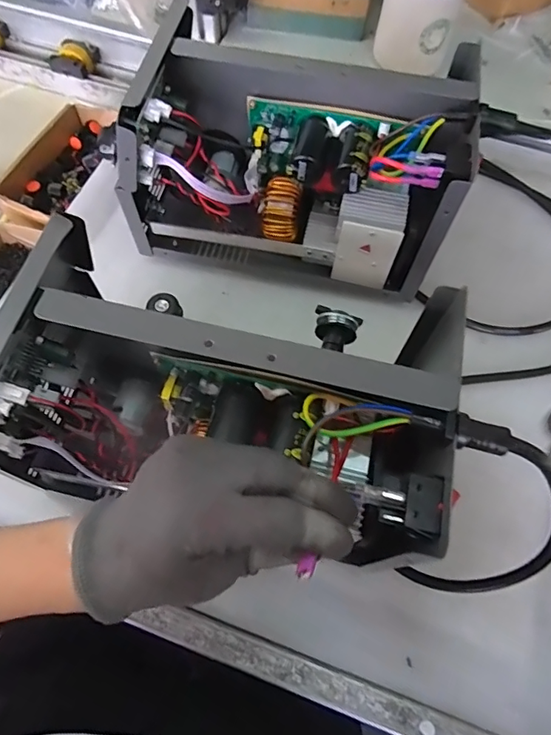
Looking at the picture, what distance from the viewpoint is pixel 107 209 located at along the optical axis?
52.6cm

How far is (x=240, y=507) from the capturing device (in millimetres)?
208

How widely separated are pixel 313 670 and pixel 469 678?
11.5 centimetres

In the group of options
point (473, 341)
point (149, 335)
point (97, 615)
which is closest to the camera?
point (97, 615)

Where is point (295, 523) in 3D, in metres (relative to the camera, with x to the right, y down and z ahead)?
(0.009, 0.067, 0.207)

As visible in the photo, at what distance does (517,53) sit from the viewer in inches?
25.81

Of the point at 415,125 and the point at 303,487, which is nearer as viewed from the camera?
the point at 303,487

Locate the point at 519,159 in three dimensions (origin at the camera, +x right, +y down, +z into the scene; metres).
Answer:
(0.295, -0.251, 0.571)

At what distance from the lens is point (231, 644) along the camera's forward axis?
0.349m

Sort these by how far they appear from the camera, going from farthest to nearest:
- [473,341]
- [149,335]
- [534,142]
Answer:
[534,142]
[473,341]
[149,335]

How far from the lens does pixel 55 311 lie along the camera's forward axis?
0.873 ft

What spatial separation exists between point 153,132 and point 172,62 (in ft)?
0.182

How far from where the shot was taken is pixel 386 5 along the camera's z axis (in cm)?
57.7

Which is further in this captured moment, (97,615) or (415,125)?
(415,125)

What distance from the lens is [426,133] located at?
0.359m

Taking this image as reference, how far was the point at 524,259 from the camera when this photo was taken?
510mm

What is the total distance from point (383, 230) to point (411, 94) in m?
0.102

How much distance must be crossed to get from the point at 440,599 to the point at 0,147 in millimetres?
763

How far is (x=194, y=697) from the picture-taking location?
1.279ft

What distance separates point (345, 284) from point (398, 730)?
1.181 ft

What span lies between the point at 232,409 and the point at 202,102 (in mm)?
300

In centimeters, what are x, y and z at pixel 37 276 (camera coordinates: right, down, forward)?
(-13.6, -5.2, 27.2)

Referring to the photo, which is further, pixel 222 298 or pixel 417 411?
pixel 222 298
